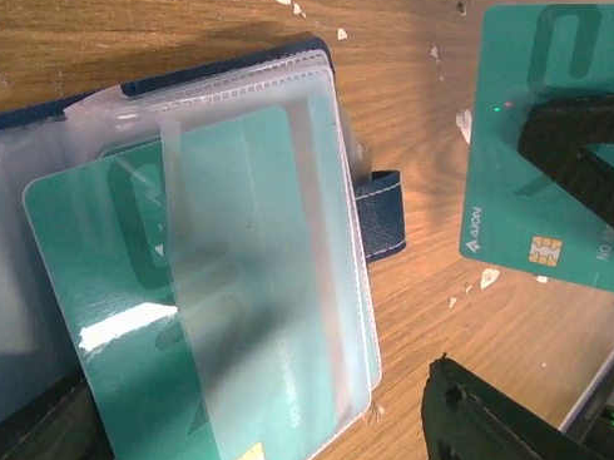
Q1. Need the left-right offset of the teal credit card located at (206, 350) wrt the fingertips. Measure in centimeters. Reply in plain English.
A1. The lateral shift required before the jaws line up with the teal credit card located at (206, 350) is 1.2 cm left.

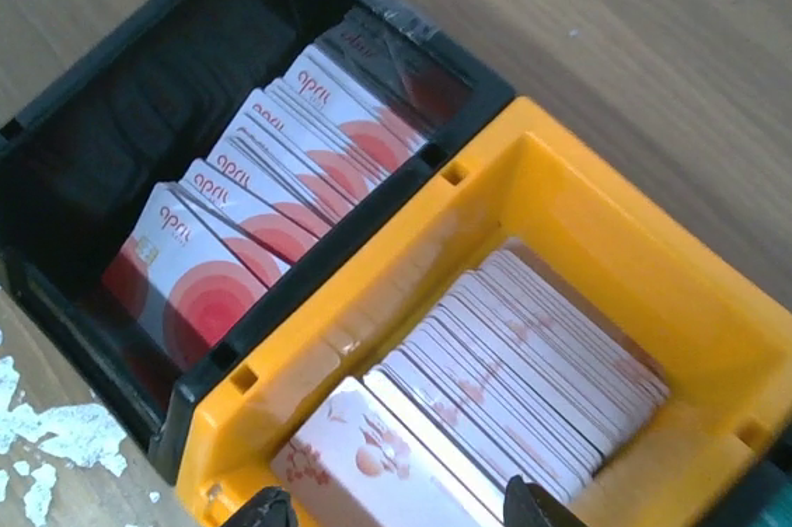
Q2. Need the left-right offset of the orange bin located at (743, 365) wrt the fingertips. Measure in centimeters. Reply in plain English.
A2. The lateral shift required before the jaws line up with the orange bin located at (743, 365) is 10.7 cm right.

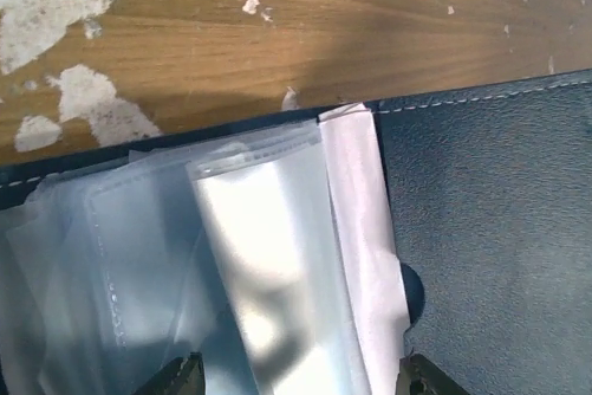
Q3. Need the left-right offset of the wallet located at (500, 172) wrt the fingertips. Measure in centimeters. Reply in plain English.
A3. The lateral shift required before the jaws line up with the wallet located at (500, 172) is 4.6 cm right.

